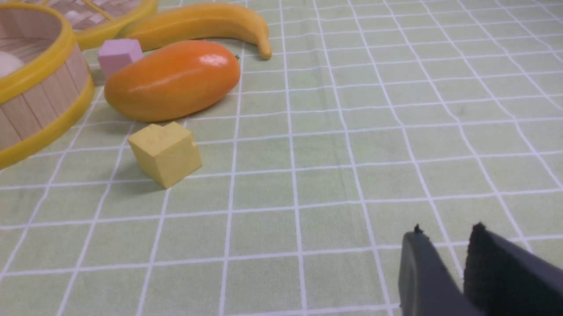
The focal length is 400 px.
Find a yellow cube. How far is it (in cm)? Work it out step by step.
Location: (163, 145)
Endpoints: (151, 124), (181, 179)
Span in pixels = √((181 − 151)² + (179 − 124)²) = 63 px
Actual span ≈ 4.8 cm
Distance = focal length × actual span / span in pixels = 400 × 4.8 / 63 = 30.5 cm
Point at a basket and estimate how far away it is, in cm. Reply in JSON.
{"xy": [47, 89], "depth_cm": 34.4}
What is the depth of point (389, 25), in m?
0.498
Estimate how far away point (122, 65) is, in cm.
40.5
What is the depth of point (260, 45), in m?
0.457
